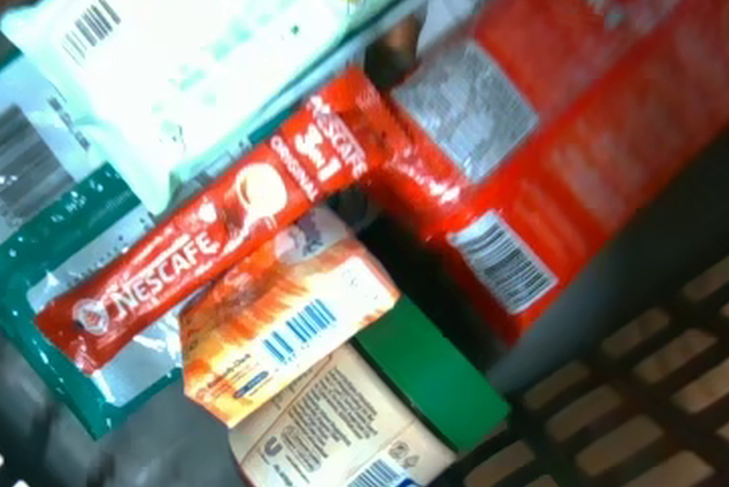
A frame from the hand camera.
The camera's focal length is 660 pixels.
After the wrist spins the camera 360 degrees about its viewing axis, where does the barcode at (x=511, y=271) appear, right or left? Right
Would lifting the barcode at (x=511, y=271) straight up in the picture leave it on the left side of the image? No
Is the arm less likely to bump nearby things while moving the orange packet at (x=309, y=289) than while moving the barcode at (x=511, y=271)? No
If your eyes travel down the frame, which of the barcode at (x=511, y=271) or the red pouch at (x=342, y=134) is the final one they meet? The barcode
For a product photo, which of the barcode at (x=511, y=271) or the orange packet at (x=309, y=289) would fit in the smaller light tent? The barcode
